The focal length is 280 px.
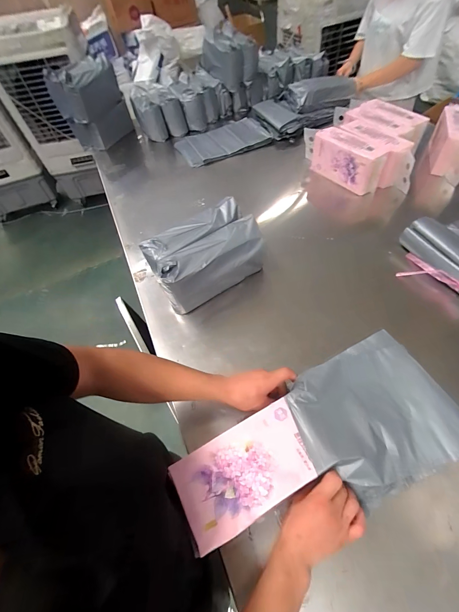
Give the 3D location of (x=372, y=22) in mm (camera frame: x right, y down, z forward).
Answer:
(750, -1486, 1438)

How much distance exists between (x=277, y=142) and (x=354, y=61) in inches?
32.56

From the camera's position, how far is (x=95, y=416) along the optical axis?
1.180ft

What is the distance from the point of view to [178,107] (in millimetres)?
1282

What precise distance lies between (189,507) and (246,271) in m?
0.52

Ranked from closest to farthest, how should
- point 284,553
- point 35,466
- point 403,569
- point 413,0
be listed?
point 35,466, point 284,553, point 403,569, point 413,0

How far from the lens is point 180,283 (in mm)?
644

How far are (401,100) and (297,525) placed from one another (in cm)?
193.5

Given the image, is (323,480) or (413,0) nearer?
(323,480)

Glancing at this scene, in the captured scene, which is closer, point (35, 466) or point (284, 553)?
point (35, 466)

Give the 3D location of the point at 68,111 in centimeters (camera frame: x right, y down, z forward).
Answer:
(-70.4, -85.1, 124.5)

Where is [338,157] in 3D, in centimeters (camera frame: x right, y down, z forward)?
(38.3, -51.8, 96.6)

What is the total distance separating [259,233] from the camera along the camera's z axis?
0.72m

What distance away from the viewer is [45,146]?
2137 mm

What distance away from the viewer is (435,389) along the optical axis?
1.850ft

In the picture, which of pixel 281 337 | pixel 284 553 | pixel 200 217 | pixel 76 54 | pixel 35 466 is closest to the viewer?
pixel 35 466

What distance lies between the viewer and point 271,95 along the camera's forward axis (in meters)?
1.42

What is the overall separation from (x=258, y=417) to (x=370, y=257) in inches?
23.16

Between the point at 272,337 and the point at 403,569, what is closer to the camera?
the point at 403,569

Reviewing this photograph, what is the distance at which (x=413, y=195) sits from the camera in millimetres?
1087

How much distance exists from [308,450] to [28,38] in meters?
2.58

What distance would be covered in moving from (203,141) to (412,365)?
1.22 metres

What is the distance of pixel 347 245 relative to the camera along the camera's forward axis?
2.766 feet
